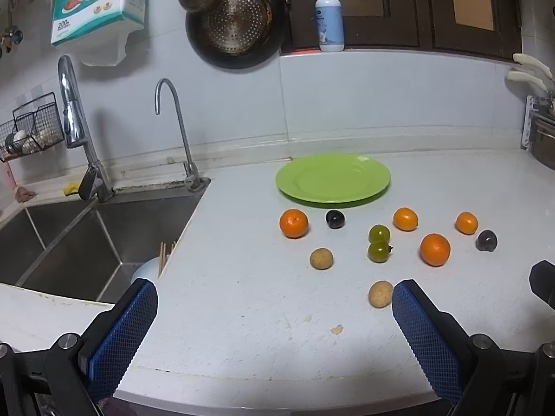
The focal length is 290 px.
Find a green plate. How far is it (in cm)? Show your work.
Position in the image: (325, 177)
Endpoints: (275, 178), (390, 178)
Size in the image = 390 - 275 = 115 px
True size ~ 21.6 cm
Depth = focal length * true size / size in the image = 290 * 21.6 / 115 = 54.5 cm
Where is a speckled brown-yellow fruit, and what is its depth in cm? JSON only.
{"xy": [379, 294], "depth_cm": 26.6}
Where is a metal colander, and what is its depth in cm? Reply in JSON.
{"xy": [243, 20], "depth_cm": 50.1}
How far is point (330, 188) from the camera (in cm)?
51.8
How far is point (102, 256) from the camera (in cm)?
64.6
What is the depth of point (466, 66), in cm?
54.1
